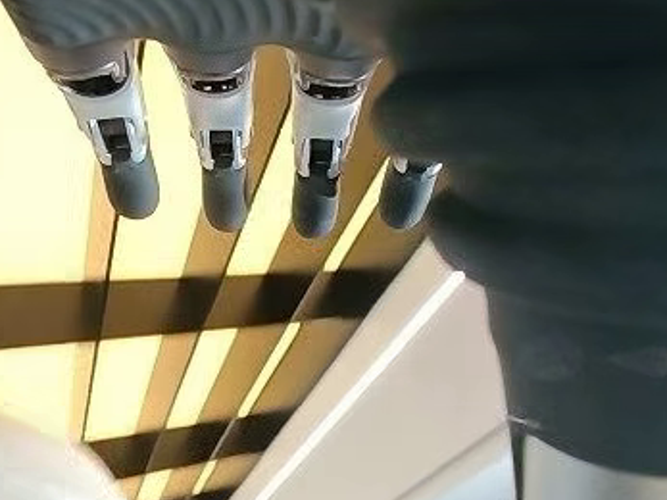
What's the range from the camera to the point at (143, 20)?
9.3 cm
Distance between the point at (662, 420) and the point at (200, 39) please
8.2 cm
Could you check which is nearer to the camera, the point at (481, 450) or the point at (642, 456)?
the point at (642, 456)
